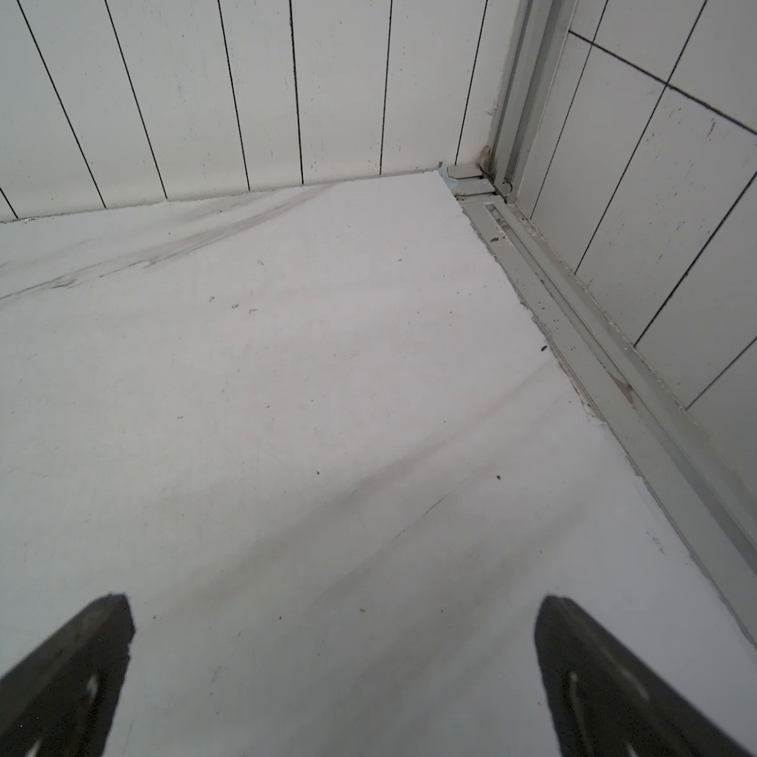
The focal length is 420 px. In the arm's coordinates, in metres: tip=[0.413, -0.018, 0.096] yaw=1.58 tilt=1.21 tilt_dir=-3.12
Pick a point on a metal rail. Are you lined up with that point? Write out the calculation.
Metal rail: at (616, 387)
Spot straight below the gripper: (336, 689)
Offset right in the image ≈ 0.159 m
Offset up in the image ≈ 0.136 m
Image right, in the arm's axes = (cos(yaw), sin(yaw)) = (cos(1.58), sin(1.58)) = (-0.009, 1.000)
Image up, in the arm's axes = (-sin(yaw), cos(yaw)) = (-1.000, -0.009)
Move = offset right × image right + offset up × image up = 0.159 × (-0.009, 1.000) + 0.136 × (-1.000, -0.009) = (-0.137, 0.158) m
Goal = tip + move = (0.413, -0.018) + (-0.137, 0.158) = (0.276, 0.140) m
Distance to move = √((-0.137)² + 0.158²) = 0.209 m
Lined up (within 0.02 m)? 0.209 ≥ 0.02, so no
